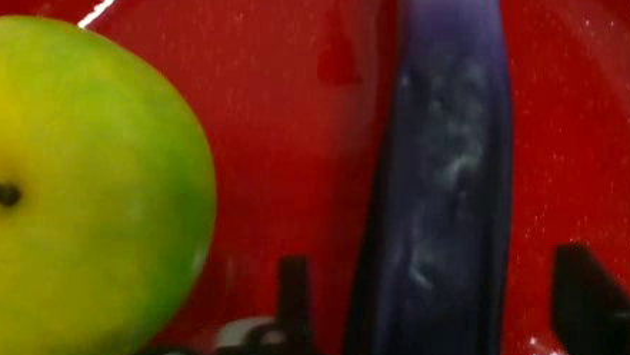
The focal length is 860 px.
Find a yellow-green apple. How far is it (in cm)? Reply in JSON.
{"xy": [17, 201], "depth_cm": 17.6}
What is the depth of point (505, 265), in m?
0.203
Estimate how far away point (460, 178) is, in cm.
20.1
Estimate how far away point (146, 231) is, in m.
0.179
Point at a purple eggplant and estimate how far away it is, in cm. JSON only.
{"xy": [443, 179], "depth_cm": 20.1}
